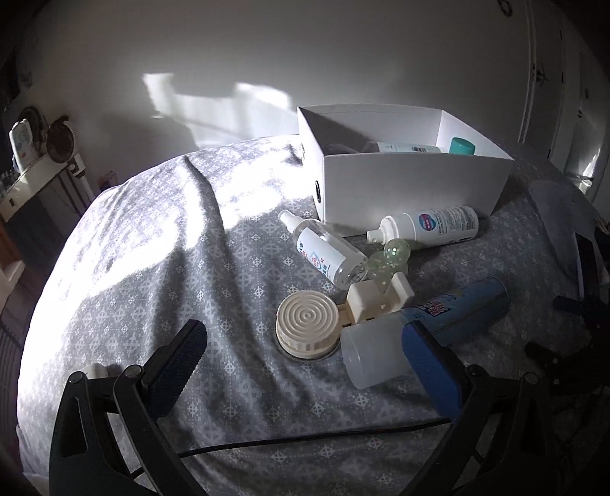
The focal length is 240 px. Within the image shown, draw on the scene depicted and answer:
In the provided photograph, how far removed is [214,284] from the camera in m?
0.226

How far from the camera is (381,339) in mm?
153

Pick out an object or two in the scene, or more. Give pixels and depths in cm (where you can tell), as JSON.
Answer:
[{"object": "clear spray bottle", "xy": [328, 254]}, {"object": "blue can", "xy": [454, 309], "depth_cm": 16.0}, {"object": "fan", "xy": [61, 143]}, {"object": "round ribbed lid", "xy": [307, 324], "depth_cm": 18.3}, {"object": "black cable", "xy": [305, 437]}, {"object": "cream plug block", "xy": [378, 301], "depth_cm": 18.0}]

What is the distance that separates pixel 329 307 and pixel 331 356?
4.5 cm

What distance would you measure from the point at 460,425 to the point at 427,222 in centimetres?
24.3

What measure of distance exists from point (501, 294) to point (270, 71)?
855 mm

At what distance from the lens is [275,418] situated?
0.156 metres

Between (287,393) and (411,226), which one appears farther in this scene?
(411,226)

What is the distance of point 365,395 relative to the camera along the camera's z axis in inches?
6.45

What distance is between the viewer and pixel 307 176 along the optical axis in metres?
0.351

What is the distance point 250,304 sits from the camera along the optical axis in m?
0.225

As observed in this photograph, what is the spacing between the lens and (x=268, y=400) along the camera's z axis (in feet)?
0.545

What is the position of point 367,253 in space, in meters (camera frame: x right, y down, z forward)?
(0.072, -0.008, 0.264)

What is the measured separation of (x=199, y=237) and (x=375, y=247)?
0.693 feet

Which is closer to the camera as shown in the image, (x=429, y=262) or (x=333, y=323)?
(x=333, y=323)

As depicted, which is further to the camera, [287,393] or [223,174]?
[223,174]

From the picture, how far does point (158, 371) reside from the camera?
0.067 metres

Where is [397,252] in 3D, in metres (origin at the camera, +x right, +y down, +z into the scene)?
(0.091, -0.009, 0.219)
